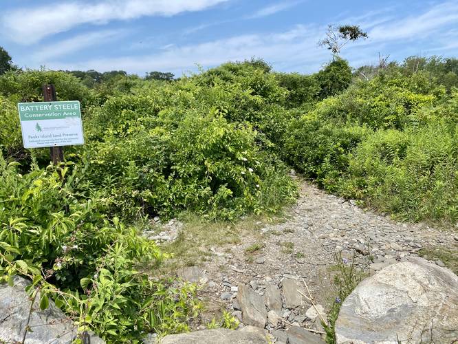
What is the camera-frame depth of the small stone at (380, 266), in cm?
397.9
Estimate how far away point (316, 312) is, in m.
3.230
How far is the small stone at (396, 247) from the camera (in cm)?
450.0
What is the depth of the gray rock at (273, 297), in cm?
342.0
